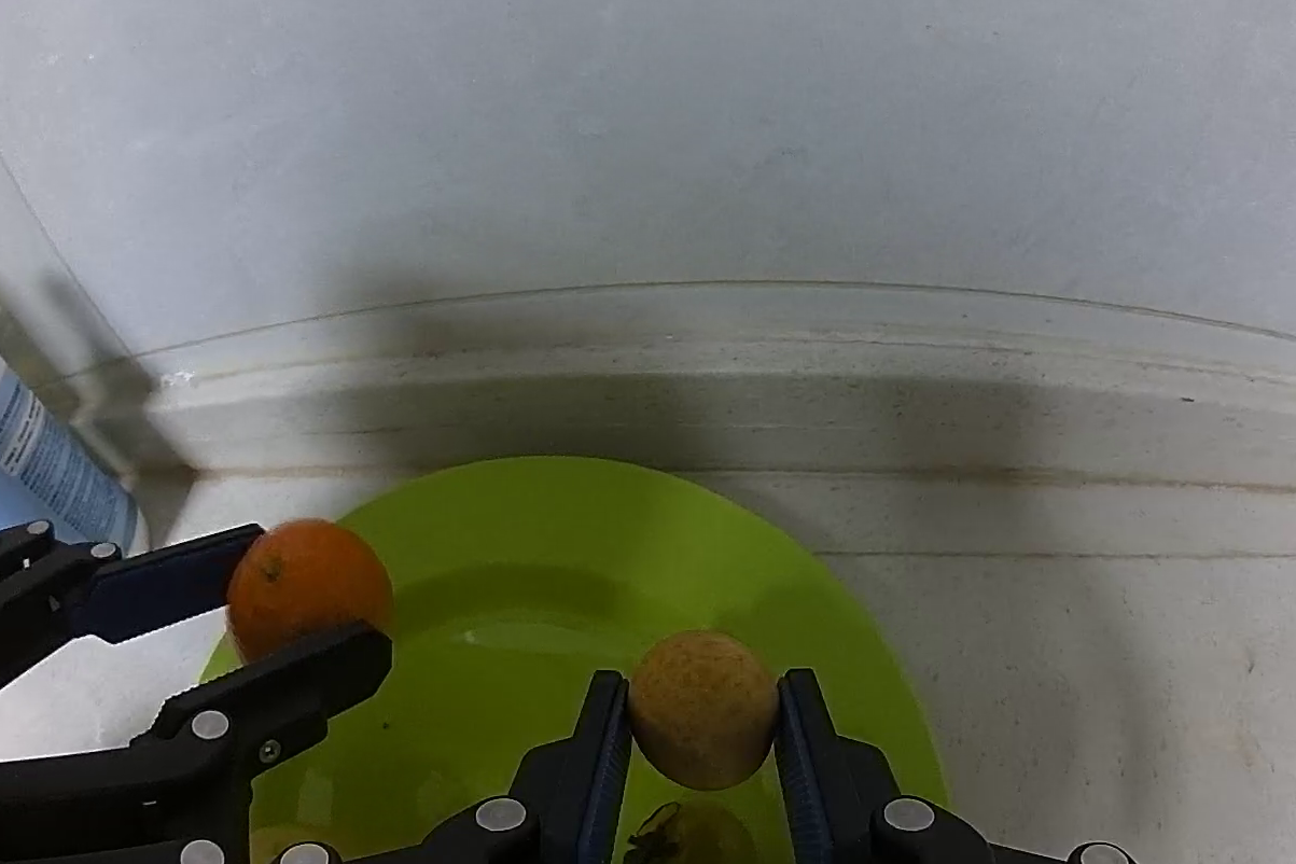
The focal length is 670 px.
**Question:** After turning the picture upside down, would the small brown fruit at pixel (701,700) end up nearer the top edge than the green fruit at pixel (690,861)?
**Answer:** No

**Question:** If the image were rotated by 180 degrees, would the small brown fruit at pixel (701,700) lie to the left or right of the small orange at pixel (306,579)?
**Answer:** Left

**Question:** Hauling the small orange at pixel (306,579) over to the small brown fruit at pixel (701,700), which side of the small orange at pixel (306,579) is the leading side, right or left?
**Answer:** Right

